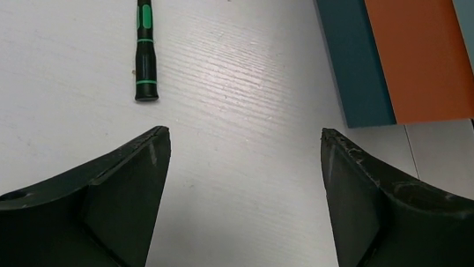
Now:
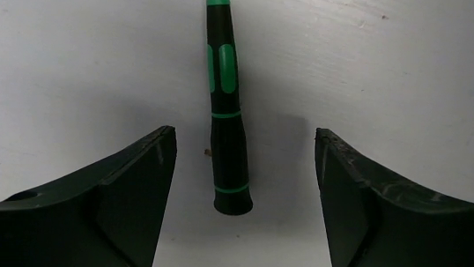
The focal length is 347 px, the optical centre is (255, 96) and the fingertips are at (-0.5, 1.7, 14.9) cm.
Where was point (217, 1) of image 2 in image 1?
out of view
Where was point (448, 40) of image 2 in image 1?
[261, 10]
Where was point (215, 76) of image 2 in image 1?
[140, 19]
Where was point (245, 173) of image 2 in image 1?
[155, 75]
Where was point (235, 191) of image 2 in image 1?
[148, 82]
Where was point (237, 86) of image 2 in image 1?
[152, 27]
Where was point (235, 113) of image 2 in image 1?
[150, 39]
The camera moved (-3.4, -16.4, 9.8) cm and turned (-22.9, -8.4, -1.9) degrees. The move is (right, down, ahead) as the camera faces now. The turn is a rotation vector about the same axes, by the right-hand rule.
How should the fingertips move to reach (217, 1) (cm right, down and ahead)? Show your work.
Match in image 1: out of view, so can't triangulate
Depth ≈ 14.1 cm
Right of the camera = (x − centre x) × depth / focal length = (217 − 255) × 14.1 / 347 = -1.5 cm
Down from the camera = (y − centre y) × depth / focal length = (1 − 96) × 14.1 / 347 = -3.9 cm
Offset = (right, down, depth) − fingertips = (-1.5, -3.9, 14.1) − (-0.5, 1.7, 14.9) = (-1.0, -5.6, -0.8) cm
Between the fingers? no
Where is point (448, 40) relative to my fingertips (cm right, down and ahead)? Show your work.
Match in image 1: (261, 10)
Lens distortion: small
Without the rotation = (261, 10) rotated by (22.9, 8.4, 1.9) degrees = (326, -166)
Parallax in y = -166 − 40 = -206 px
Pixels from centre = -166 − 96 = -262 px
Depth = (focal length × move down − pixels from centre × move ahead) / parallax = (347 × (-16.4) − (-262) × 9.8) / (-206) = (-5690.8 − (-2567.6)) / (-206) = -3123.2 / (-206) = 15.2 cm
Right of the camera = (x − centre x) × depth / focal length = (448 − 255) × 15.2 / 347 = 8.5 cm
Down from the camera = (y − centre y) × depth / focal length = (40 − 96) × 15.2 / 347 = -2.5 cm
Offset = (right, down, depth) − fingertips = (8.5, -2.5, 15.2) − (-0.5, 1.7, 14.9) = (9.0, -4.2, 0.3) cm
Between the fingers? no
